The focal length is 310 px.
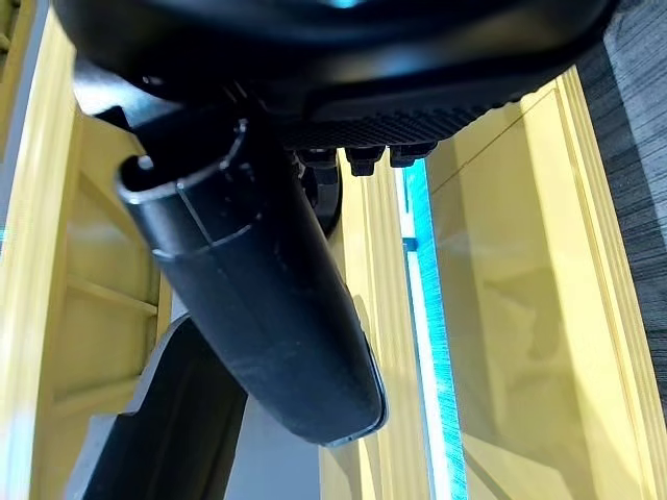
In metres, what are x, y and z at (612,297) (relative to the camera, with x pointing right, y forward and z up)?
(0.391, 0.433, -0.052)

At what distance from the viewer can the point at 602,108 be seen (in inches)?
23.60

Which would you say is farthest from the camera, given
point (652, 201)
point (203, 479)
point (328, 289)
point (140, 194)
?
point (652, 201)

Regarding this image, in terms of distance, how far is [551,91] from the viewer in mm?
526

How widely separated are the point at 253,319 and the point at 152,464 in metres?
0.043

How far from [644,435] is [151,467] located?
0.569 meters

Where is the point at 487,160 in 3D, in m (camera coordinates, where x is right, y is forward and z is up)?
(0.331, 0.667, 0.211)

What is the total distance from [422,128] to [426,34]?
20 mm

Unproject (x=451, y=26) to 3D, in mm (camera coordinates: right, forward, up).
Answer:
(18, 48, 36)

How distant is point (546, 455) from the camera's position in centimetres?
52.7

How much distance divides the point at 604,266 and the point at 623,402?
18.5 cm

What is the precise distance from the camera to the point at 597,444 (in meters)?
0.445

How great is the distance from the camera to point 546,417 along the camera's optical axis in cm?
52.9

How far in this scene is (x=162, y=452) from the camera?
74 millimetres

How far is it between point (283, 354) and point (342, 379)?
0.063 feet

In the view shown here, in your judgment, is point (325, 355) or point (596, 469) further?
point (596, 469)

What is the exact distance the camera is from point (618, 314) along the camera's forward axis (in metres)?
0.426

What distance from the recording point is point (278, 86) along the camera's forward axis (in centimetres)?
5.3

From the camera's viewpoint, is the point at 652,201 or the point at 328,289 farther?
the point at 652,201

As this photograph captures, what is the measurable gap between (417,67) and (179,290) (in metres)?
0.060

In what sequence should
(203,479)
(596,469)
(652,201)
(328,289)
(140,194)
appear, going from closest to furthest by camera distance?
1. (140,194)
2. (328,289)
3. (203,479)
4. (596,469)
5. (652,201)

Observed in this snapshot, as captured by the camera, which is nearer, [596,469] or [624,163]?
[596,469]

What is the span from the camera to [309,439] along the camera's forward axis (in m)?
0.092
